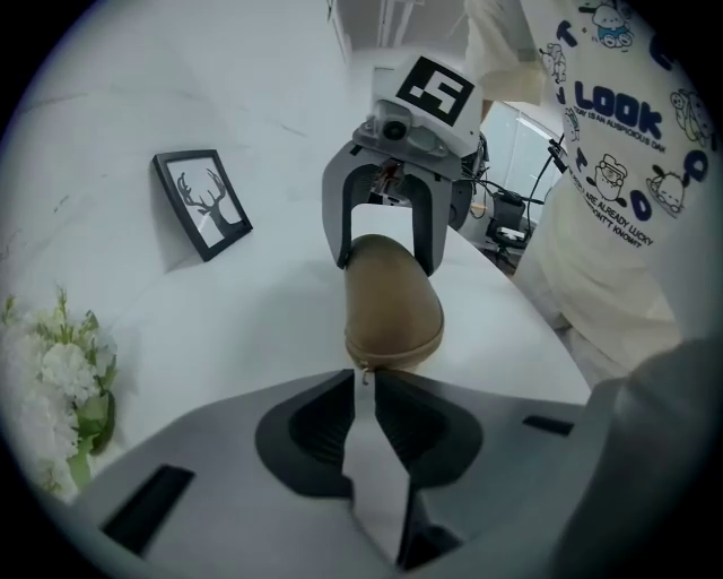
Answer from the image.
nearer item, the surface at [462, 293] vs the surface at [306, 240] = the surface at [462, 293]
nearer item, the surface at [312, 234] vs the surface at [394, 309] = the surface at [394, 309]
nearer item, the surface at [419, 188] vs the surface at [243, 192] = the surface at [419, 188]
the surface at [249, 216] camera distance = 0.413m
